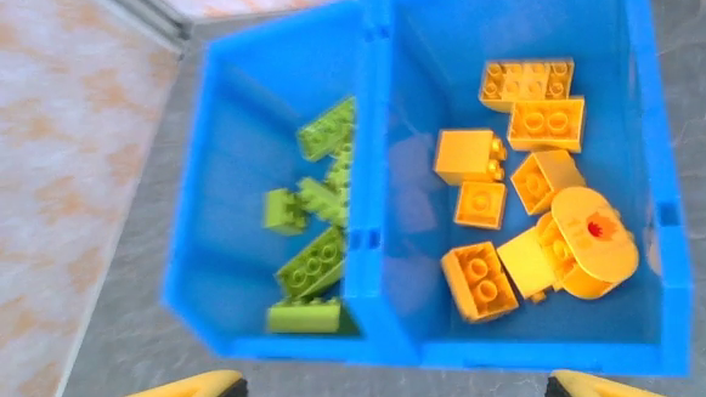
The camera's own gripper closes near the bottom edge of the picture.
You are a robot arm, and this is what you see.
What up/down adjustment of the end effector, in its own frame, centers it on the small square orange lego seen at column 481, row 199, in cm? down 6.8
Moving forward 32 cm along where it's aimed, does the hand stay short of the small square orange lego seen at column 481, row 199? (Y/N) N
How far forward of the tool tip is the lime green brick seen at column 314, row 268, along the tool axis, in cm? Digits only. 25.4
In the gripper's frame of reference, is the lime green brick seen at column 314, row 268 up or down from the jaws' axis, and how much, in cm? down 13.4
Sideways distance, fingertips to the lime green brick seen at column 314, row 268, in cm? left 6.4
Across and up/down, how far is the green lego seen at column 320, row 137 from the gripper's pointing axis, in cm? left 6.6, down 5.2
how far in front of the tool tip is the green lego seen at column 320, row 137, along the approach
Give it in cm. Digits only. 34.0
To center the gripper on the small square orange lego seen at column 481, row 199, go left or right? right
